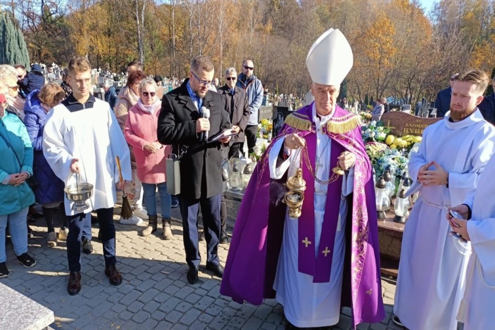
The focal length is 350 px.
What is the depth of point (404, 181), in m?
4.492
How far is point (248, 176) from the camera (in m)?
5.145
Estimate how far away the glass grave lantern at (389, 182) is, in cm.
439.3
